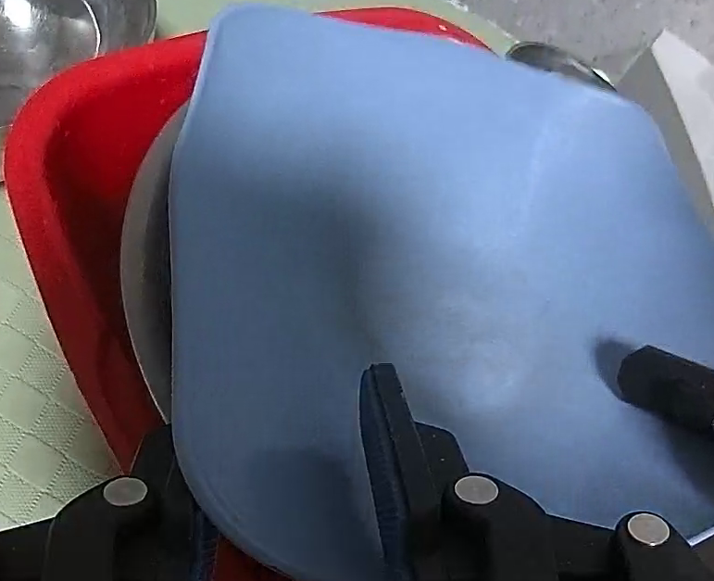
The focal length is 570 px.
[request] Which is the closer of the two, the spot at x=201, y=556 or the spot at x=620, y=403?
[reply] The spot at x=201, y=556
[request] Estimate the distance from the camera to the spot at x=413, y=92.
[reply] 19.6 cm
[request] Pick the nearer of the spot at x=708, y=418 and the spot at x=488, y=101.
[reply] The spot at x=708, y=418
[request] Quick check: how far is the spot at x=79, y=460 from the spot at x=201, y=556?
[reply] 17.2 cm
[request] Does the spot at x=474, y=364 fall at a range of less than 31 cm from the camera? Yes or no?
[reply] Yes
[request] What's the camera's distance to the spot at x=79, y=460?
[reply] 21.5 cm
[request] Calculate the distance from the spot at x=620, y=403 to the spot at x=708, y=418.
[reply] 3.4 cm
